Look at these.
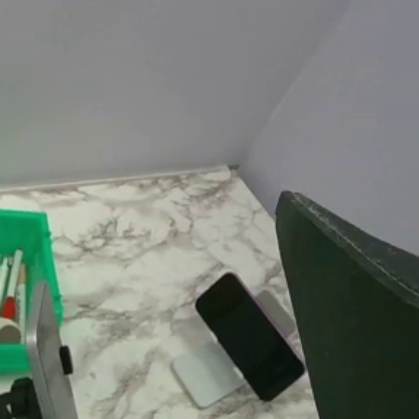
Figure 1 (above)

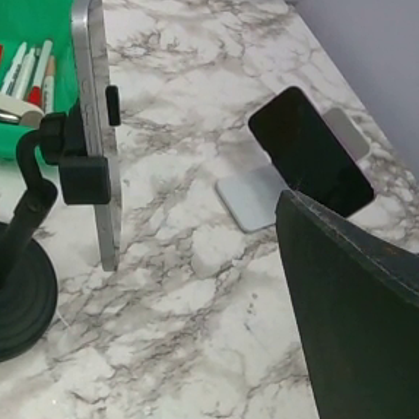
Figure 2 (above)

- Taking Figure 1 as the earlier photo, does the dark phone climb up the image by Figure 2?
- Yes
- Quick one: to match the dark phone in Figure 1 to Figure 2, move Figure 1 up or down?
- Up
